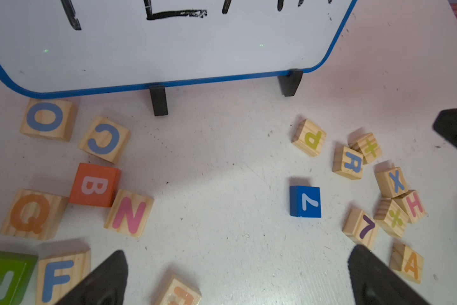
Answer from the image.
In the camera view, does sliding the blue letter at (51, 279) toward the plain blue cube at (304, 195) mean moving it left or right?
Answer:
right
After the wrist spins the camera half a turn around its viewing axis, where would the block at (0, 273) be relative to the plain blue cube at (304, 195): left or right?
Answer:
right
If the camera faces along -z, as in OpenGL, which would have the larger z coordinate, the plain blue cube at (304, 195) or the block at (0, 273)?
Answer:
the block
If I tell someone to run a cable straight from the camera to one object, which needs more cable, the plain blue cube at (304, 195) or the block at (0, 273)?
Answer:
the plain blue cube
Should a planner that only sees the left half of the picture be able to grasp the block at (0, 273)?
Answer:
yes
